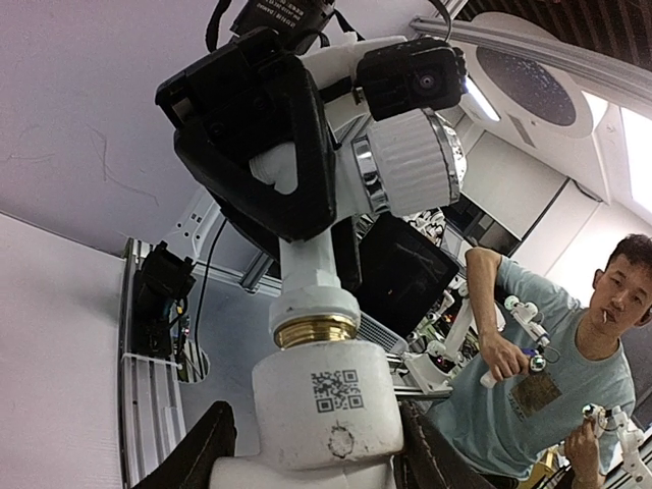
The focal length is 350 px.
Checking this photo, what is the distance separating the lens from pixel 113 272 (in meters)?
0.60

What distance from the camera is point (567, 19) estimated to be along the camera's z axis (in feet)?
5.15

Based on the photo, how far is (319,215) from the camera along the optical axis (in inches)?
3.96

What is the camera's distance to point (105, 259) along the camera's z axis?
0.61 metres

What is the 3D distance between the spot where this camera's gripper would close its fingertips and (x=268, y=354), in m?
0.64

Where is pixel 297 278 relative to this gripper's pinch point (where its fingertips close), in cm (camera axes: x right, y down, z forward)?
(-0.6, -4.0, 0.6)

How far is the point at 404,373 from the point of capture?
0.94m

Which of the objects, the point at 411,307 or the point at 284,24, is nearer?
the point at 284,24

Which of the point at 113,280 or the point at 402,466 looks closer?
the point at 402,466

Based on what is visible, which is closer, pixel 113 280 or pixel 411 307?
pixel 113 280

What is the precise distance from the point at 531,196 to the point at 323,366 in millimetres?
5133

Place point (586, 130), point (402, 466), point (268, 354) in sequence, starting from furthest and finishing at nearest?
point (586, 130) > point (268, 354) > point (402, 466)

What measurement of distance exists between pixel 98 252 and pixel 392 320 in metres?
1.38

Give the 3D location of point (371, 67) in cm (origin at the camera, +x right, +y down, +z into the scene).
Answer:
(2.6, -8.0, 14.9)

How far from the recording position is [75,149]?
1.714ft

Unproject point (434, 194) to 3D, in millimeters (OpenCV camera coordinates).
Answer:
(40, -15, 113)

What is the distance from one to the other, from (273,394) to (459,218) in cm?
561.6

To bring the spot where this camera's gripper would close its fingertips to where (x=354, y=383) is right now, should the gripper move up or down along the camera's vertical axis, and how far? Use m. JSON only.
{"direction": "up", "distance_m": 0.017}

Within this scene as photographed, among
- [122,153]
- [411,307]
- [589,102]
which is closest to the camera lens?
[122,153]

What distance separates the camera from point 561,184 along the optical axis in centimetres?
386.9

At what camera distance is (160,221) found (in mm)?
676

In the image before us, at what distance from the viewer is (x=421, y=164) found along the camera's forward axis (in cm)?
10.8

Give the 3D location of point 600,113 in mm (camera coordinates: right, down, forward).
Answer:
(2308, -1017, 2043)

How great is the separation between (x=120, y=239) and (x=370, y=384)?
724 millimetres

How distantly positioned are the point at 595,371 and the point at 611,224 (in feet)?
12.76

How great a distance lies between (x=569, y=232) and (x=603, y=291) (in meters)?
3.90

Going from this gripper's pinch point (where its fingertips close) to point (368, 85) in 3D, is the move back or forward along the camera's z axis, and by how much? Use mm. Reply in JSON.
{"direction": "forward", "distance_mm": 60}
